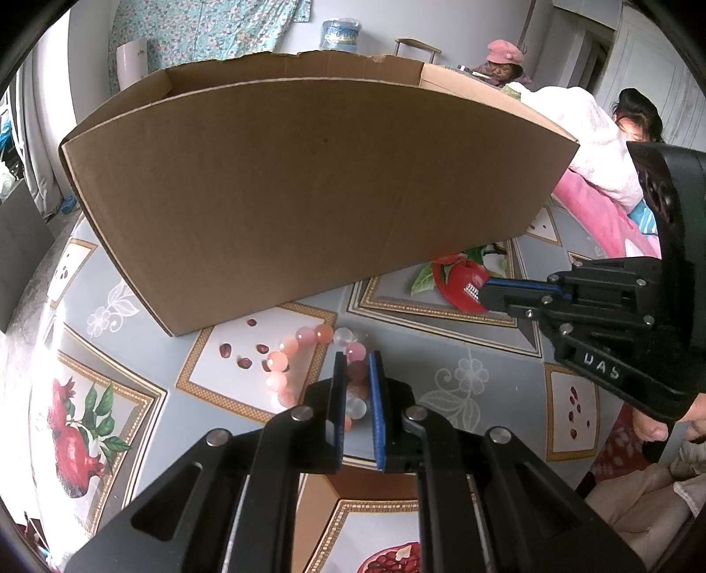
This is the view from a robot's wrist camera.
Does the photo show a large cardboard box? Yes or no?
yes
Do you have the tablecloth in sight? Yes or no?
yes
